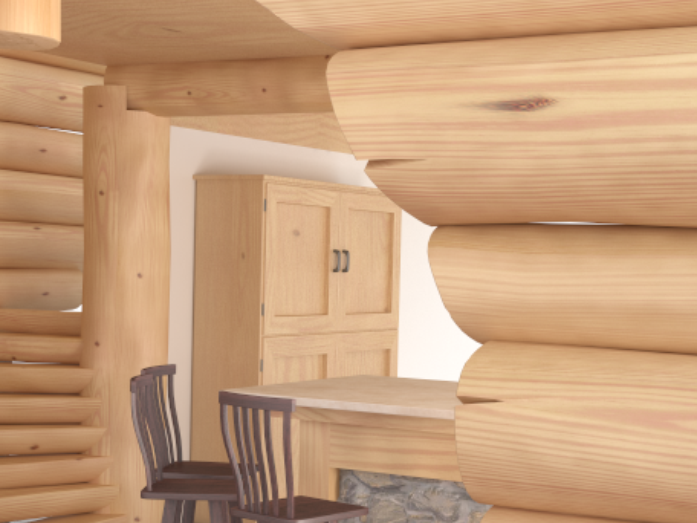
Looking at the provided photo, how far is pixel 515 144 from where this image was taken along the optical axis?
3.52m

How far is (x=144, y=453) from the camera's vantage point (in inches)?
226

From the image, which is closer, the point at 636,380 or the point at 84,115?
the point at 636,380

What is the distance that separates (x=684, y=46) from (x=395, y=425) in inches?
106

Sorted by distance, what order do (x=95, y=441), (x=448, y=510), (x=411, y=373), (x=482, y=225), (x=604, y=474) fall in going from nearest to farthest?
(x=604, y=474), (x=482, y=225), (x=448, y=510), (x=95, y=441), (x=411, y=373)

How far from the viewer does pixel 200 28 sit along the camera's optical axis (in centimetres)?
727

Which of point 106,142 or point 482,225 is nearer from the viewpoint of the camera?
point 482,225

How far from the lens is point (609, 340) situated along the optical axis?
3558mm

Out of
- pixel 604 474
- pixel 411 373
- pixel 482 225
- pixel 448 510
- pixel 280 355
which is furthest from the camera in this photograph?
pixel 411 373

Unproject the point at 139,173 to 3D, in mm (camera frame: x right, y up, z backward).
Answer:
(-1311, 552, -8800)

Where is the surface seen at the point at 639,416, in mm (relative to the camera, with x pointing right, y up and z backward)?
(731, -390, -3346)

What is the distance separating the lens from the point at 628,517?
3.49 m

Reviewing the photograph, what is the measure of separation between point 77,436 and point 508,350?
217 inches

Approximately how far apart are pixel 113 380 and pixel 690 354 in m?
5.83

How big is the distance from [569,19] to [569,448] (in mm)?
1140

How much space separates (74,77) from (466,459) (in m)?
7.21

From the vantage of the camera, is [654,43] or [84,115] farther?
[84,115]

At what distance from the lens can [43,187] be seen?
997cm

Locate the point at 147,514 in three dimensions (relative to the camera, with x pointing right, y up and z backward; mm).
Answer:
(-1285, -1629, -8814)

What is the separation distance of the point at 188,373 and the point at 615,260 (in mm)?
6301

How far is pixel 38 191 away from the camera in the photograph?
32.6 feet

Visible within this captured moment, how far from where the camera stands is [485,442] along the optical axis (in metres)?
3.57

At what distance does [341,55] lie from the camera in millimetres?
3952
